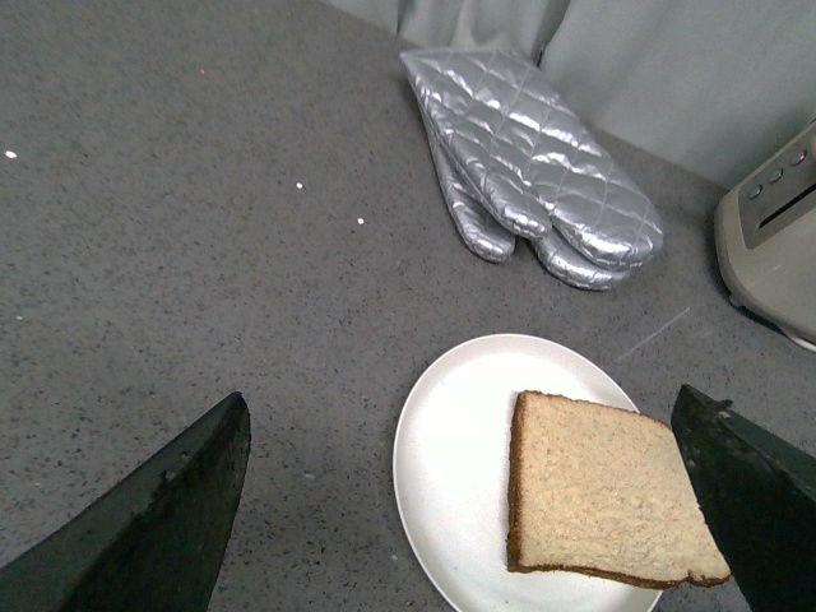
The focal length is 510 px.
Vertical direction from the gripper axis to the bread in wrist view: Down
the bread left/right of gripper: Right
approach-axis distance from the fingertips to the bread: 13 centimeters
